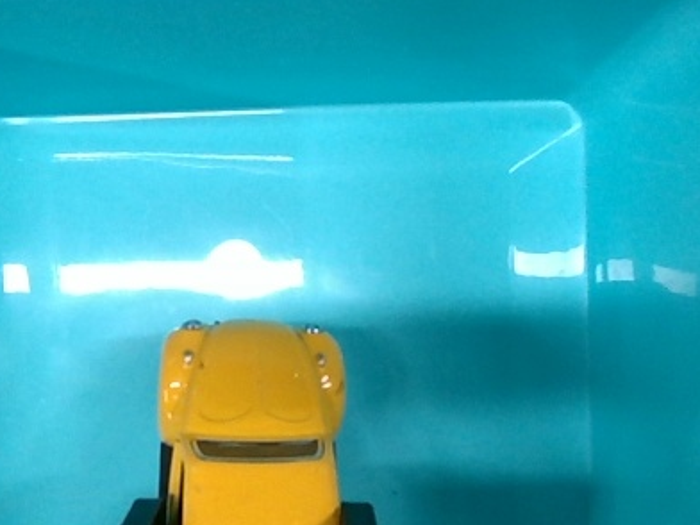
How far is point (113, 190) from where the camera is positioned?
0.715 ft

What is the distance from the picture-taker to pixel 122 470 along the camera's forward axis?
21.2 cm

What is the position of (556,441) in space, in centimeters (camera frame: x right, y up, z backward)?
(6.4, -5.6, -21.8)

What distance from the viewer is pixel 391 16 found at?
0.553 ft

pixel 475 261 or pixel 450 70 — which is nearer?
pixel 450 70

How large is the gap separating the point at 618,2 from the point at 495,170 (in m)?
0.067

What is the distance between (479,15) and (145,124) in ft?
0.359

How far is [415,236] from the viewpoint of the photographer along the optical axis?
0.221 meters

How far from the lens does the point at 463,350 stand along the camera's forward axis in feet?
0.719

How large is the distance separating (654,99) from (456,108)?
59mm

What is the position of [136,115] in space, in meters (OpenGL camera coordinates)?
(-0.069, 0.047, -0.220)

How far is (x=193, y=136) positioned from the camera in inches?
8.68

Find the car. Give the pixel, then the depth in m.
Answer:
(250,493), 0.137 m

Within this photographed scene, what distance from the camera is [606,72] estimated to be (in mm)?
202

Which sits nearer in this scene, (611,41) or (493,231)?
(611,41)

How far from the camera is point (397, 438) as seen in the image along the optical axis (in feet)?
0.711

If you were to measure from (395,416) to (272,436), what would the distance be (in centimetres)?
8.3
